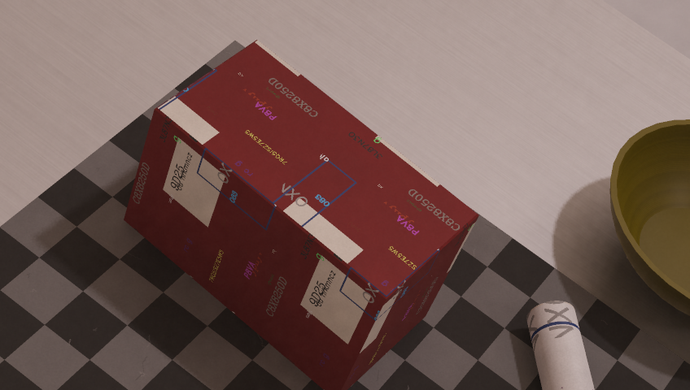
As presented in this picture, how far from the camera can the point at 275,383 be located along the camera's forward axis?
2.183 feet

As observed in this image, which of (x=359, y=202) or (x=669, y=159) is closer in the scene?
(x=359, y=202)

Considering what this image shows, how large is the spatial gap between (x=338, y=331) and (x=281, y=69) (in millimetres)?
112

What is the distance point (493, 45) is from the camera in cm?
83.1

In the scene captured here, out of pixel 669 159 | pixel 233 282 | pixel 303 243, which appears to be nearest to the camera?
pixel 303 243

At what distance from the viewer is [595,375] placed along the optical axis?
713 millimetres

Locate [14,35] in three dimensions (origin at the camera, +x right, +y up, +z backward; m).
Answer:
(-0.149, 0.072, -0.747)

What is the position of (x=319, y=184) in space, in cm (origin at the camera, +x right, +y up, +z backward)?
(-1.0, 0.4, -64.2)

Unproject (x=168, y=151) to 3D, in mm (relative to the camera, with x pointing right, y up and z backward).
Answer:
(-69, 17, -652)

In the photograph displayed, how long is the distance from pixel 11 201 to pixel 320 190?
0.449 ft

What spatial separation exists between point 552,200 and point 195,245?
0.187m

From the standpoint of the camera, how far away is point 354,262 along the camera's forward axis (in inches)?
24.47

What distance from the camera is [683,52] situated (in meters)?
1.933

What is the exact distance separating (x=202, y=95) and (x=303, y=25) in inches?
6.21

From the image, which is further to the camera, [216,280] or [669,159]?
[669,159]

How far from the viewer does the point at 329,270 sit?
0.628 m

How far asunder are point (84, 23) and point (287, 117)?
15.0 cm

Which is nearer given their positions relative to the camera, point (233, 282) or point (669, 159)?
point (233, 282)

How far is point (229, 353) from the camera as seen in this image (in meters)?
0.668

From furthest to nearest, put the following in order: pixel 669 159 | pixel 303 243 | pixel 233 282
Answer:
pixel 669 159, pixel 233 282, pixel 303 243

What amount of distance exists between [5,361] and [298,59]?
22.4 centimetres

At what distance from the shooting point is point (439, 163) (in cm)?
76.8

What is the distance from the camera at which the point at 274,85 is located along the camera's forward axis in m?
0.669
